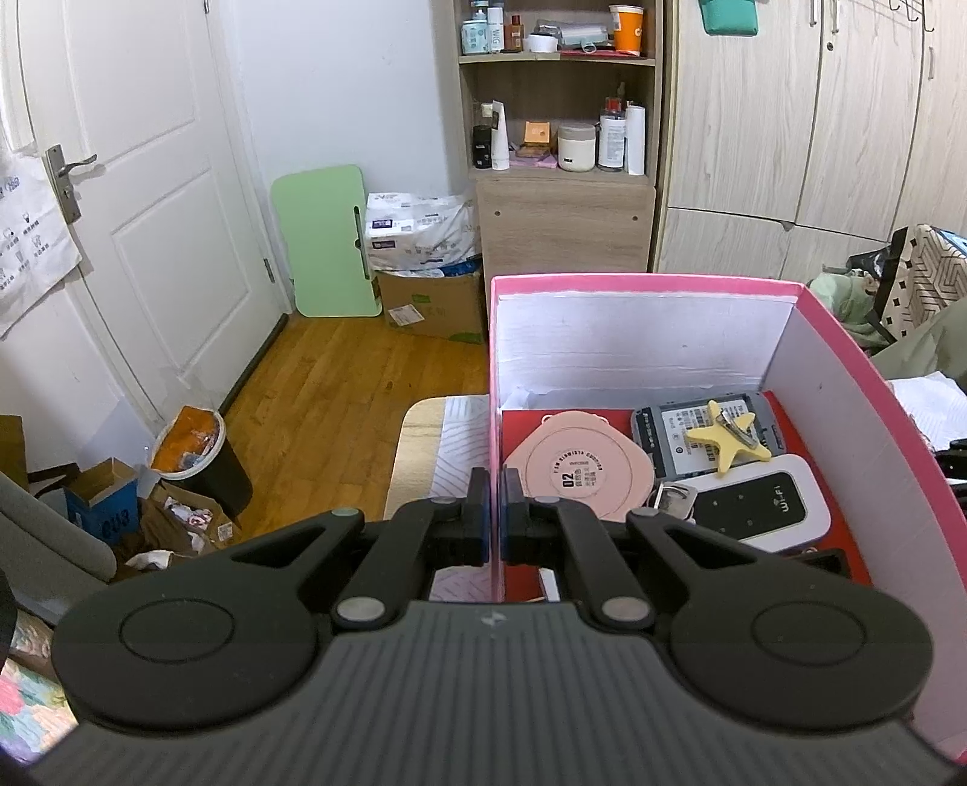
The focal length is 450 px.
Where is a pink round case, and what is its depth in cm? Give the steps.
Location: (575, 457)
Opposite edges: (521, 443), (653, 483)
Apparent size = √((653 − 521)² + (483 − 443)²) = 138 px
Actual size ≈ 7.4 cm
Distance = focal length × actual size ÷ apparent size = 450 × 7.4 ÷ 138 = 24.1 cm
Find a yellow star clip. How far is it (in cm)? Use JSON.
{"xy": [717, 435], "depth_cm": 24.2}
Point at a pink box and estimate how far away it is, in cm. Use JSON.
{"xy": [582, 339], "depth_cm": 26.9}
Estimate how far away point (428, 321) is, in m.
1.54
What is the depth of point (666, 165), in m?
0.95
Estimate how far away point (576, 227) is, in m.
1.12
